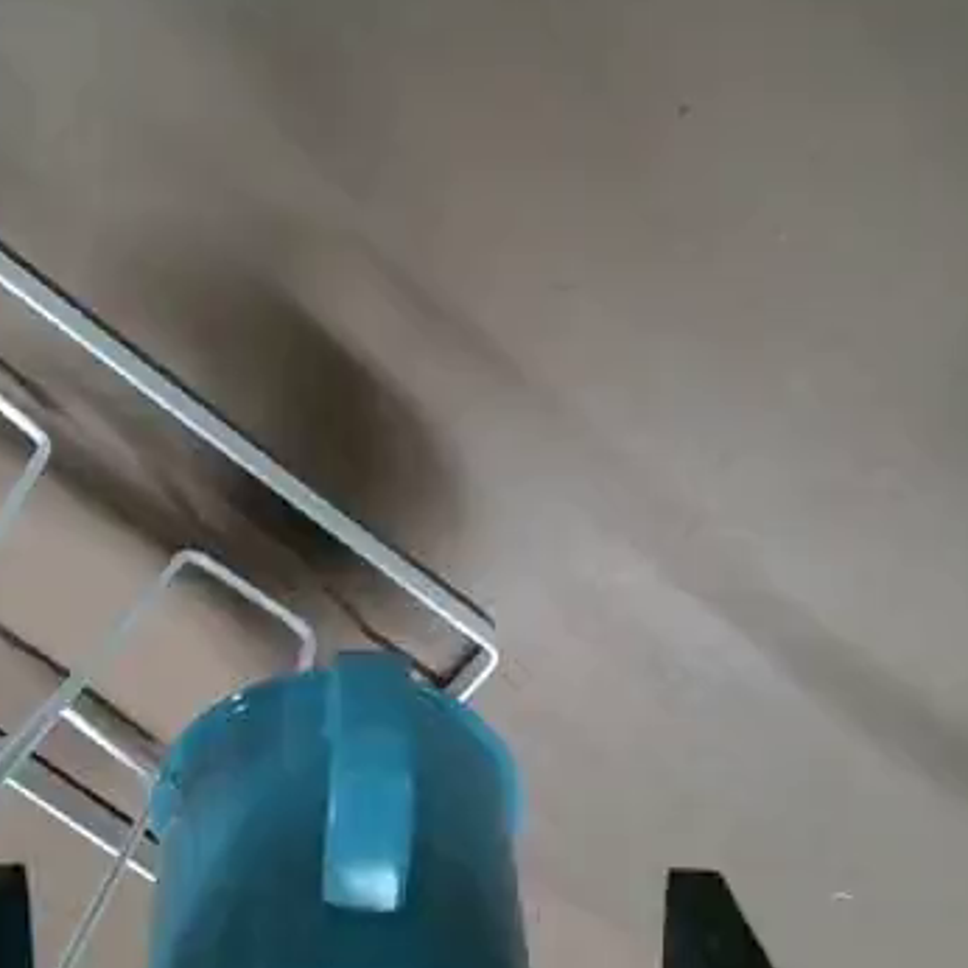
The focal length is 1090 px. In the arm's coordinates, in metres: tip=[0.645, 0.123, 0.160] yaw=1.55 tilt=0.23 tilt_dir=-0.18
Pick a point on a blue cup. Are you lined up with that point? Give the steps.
Blue cup: pixel (339, 941)
Where the gripper would land: (357, 856)
Gap right in the image ≈ -0.002 m
Gap up in the image ≈ -0.009 m
Image right, in the arm's axes = (cos(yaw), sin(yaw)) = (cos(1.55), sin(1.55)) = (0.021, 1.000)
Image up, in the arm's axes = (-sin(yaw), cos(yaw)) = (-1.000, 0.021)
Move = gap right · image right + gap up · image up = -0.002 · (0.021, 1.000) + (-0.009) · (-1.000, 0.021) = (0.009, -0.002) m
New position = tip + move = (0.645, 0.123) + (0.009, -0.002) = (0.654, 0.121) m
Length of the move = √(0.009² + (-0.002)²) = 0.009 m
Lined up (within 0.02 m)? 0.009 < 0.02, so yes
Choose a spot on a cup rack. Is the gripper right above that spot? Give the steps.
Cup rack: pixel (160, 390)
Where the gripper would land: (357, 856)
Gap right in the image ≈ -0.068 m
Gap up in the image ≈ 0.036 m
Image right, in the arm's axes = (cos(yaw), sin(yaw)) = (cos(1.55), sin(1.55)) = (0.021, 1.000)
Image up, in the arm's axes = (-sin(yaw), cos(yaw)) = (-1.000, 0.021)
Move = gap right · image right + gap up · image up = -0.068 · (0.021, 1.000) + 0.036 · (-1.000, 0.021) = (-0.037, -0.067) m
New position = tip + move = (0.645, 0.123) + (-0.037, -0.067) = (0.608, 0.056) m
Length of the move = √((-0.037)² + (-0.067)²) = 0.077 m
Lined up (within 0.02 m)? 0.077 ≥ 0.02, so no
